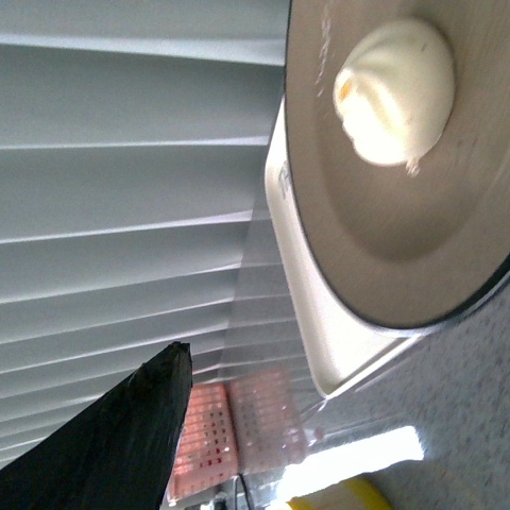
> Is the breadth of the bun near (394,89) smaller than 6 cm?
yep
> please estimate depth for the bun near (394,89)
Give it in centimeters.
about 15.7 cm
